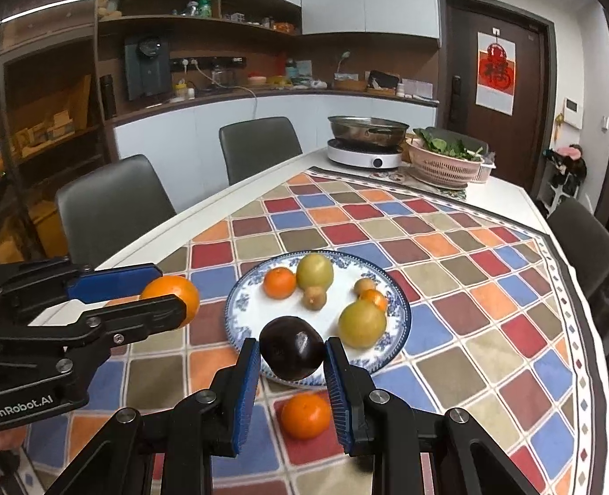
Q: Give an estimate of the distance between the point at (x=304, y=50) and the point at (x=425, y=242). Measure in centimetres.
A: approx. 226 centimetres
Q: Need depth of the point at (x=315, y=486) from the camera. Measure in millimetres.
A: approx. 151 millimetres
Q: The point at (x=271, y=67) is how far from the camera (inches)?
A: approx. 75 inches
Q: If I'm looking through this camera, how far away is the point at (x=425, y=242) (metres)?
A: approx. 0.45 metres
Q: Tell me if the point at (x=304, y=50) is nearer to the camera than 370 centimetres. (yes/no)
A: yes
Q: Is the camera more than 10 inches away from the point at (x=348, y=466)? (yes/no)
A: no
